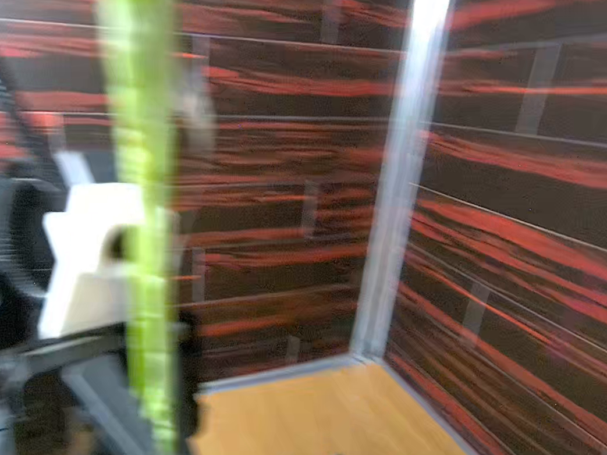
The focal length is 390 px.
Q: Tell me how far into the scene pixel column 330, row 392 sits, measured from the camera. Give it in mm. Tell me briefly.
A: Seen from the camera, pixel column 330, row 392 lies at a depth of 817 millimeters.
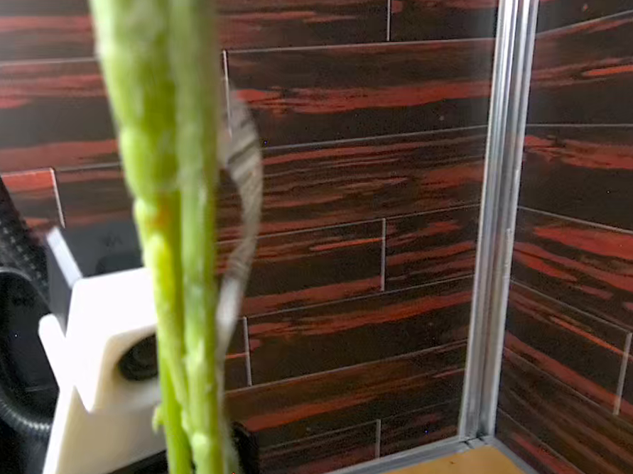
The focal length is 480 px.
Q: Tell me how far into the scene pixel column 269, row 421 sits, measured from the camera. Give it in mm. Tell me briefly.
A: Seen from the camera, pixel column 269, row 421 lies at a depth of 749 millimeters.
